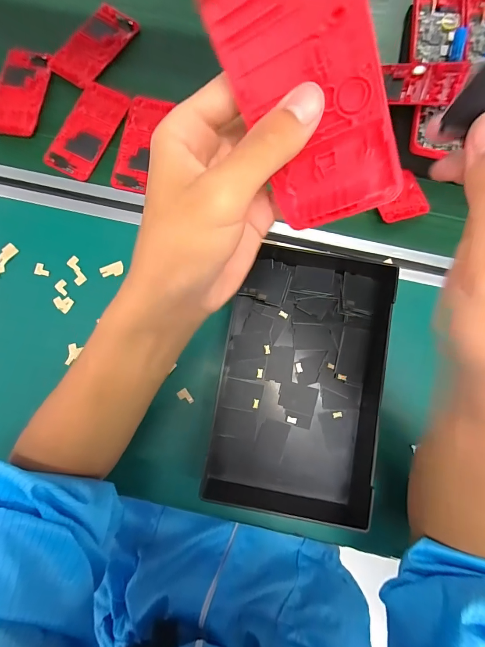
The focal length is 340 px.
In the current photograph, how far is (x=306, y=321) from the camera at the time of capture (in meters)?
0.376

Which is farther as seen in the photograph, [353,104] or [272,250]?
[272,250]

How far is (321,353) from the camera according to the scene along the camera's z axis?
374mm

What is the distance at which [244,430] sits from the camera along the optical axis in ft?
1.206

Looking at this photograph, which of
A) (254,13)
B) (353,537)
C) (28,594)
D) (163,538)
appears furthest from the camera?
(163,538)

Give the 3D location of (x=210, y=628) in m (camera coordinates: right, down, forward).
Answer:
(-0.032, 0.302, 0.344)

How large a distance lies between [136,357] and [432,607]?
0.919 feet

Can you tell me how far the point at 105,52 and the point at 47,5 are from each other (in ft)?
0.744

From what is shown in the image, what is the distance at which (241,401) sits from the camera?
0.372 m

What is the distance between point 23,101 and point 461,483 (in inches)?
24.31

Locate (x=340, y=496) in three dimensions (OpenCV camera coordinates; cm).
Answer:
(10.4, 18.2, 36.5)

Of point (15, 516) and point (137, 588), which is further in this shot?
point (137, 588)

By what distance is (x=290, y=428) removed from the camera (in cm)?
36.8

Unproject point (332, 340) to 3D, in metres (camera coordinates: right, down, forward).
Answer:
(0.099, 0.018, 0.374)

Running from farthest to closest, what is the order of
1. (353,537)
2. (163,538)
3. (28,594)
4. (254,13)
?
(163,538), (353,537), (28,594), (254,13)

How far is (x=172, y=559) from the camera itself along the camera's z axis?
388mm

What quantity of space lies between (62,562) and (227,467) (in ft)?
0.545

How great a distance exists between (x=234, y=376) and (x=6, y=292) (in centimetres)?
78.6

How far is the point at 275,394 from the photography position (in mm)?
371

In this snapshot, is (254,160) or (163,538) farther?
(163,538)

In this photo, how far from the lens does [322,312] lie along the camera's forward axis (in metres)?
0.374

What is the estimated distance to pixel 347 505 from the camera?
0.362 m

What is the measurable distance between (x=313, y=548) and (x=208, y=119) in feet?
1.606
